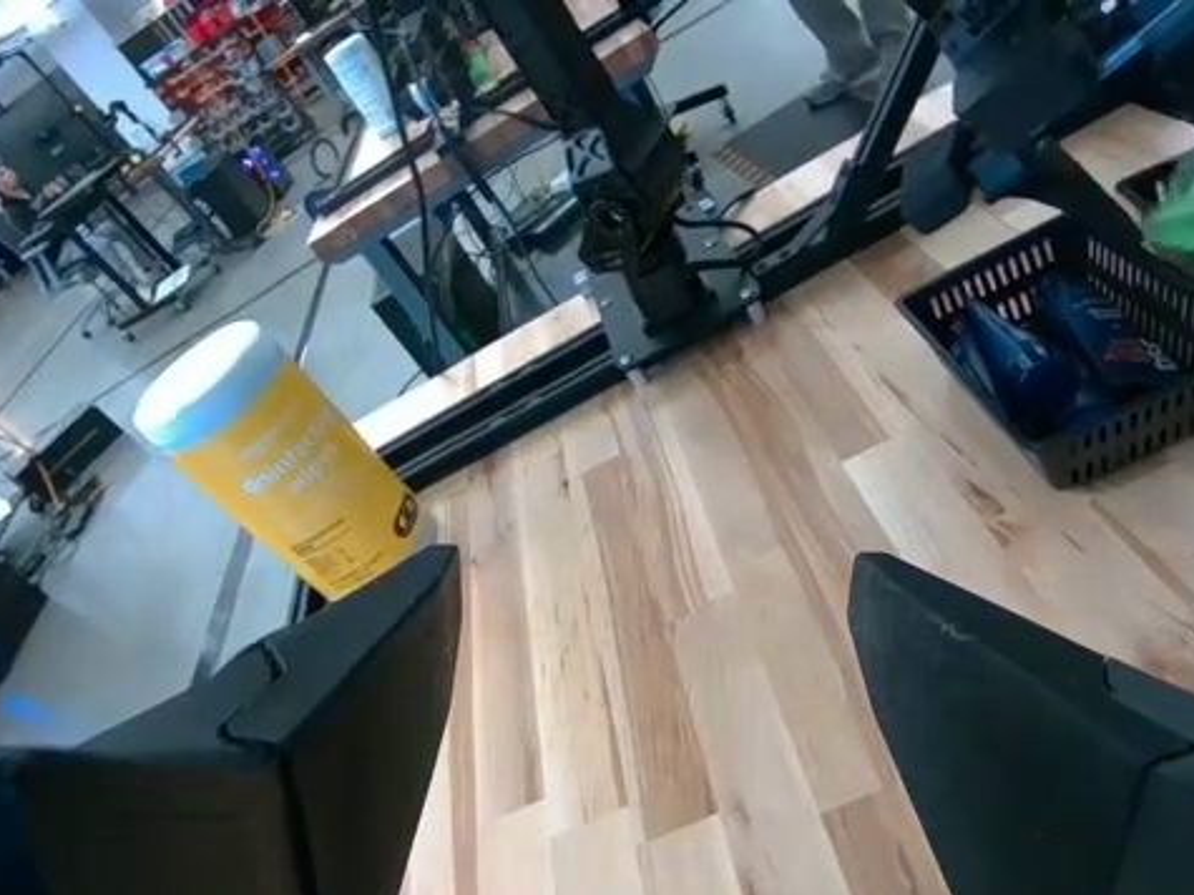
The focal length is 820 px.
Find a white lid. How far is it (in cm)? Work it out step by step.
Pixel: (207, 388)
Edge pixels: (153, 441), (260, 335)
Apparent span = √((260 − 153)² + (441 − 335)²) = 151 px
Actual span ≈ 9.7 cm
Distance from the camera = focal length × actual span / apparent span = 820 × 9.7 / 151 = 52.7 cm
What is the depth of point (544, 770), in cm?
44.5
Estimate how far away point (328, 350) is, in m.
3.622
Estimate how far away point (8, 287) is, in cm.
511.4
